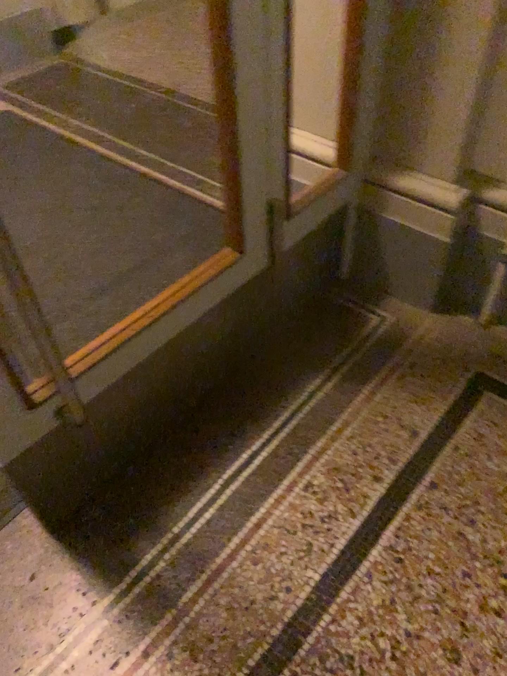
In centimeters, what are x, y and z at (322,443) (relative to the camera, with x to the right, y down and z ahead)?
(19, 31, 153)

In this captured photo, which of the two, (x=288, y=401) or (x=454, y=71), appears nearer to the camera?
(x=454, y=71)

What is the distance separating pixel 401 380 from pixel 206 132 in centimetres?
173

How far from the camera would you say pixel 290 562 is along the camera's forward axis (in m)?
1.31

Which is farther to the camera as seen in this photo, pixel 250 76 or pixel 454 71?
pixel 454 71

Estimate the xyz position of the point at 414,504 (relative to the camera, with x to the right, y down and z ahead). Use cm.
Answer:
(40, 43, 139)

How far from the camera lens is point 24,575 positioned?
1.31m

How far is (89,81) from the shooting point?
3.24 m

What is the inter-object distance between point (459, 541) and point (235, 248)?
0.97 m

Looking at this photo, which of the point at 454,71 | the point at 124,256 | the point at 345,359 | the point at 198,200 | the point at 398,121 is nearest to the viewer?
the point at 454,71

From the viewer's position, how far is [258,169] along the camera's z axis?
131 centimetres

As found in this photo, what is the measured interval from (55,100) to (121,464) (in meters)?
2.41

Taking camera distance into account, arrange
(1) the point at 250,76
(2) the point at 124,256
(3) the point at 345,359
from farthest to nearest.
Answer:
1. (2) the point at 124,256
2. (3) the point at 345,359
3. (1) the point at 250,76

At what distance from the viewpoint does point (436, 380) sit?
1658mm

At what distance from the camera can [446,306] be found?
6.01ft

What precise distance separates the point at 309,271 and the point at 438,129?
0.53 metres

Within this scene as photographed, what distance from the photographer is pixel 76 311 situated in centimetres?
191

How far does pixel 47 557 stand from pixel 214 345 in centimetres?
66

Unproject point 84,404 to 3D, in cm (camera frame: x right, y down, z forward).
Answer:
(-37, 16, 122)

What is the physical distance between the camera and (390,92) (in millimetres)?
1555

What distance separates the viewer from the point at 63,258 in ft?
6.93

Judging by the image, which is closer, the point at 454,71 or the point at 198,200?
the point at 454,71

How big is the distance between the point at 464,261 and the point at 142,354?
105 centimetres
